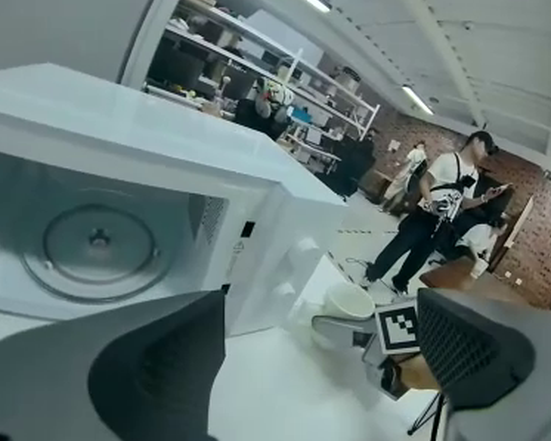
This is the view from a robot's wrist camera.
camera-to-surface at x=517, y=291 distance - 2.55 m
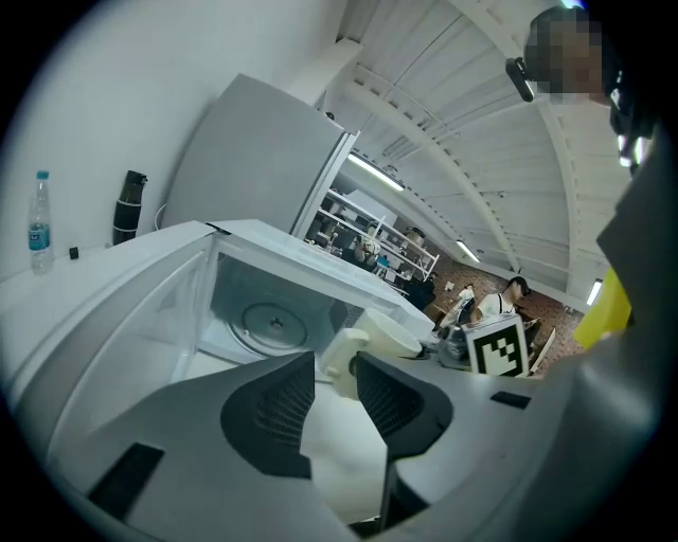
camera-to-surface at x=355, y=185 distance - 3.81 m
